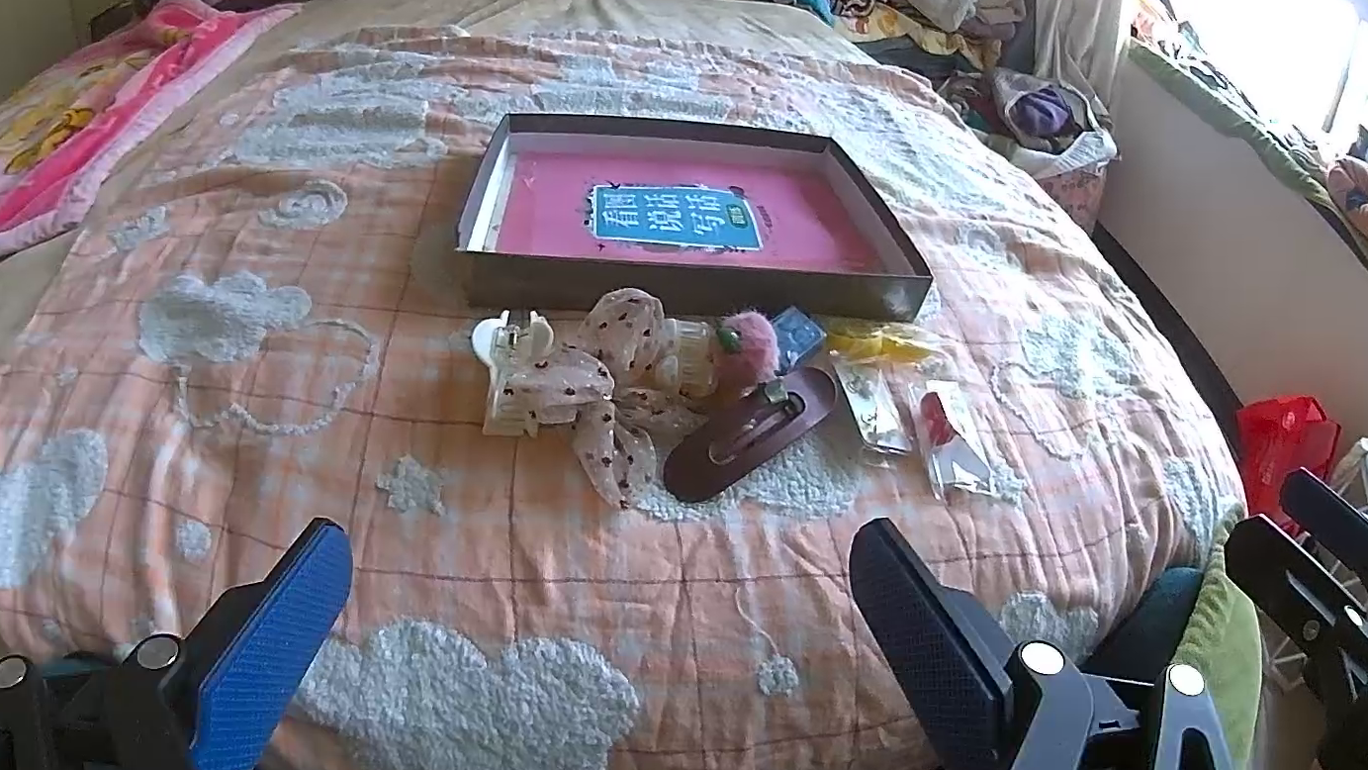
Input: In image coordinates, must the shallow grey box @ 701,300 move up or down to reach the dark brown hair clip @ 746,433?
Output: Down.
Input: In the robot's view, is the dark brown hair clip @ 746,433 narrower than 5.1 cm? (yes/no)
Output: Yes.
